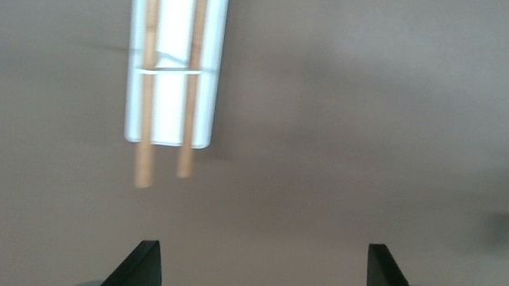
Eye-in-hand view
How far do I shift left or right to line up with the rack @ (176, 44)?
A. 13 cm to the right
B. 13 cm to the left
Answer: B.
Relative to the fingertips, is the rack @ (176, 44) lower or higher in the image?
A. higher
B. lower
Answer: A.
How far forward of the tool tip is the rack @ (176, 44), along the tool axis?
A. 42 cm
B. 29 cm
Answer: B.
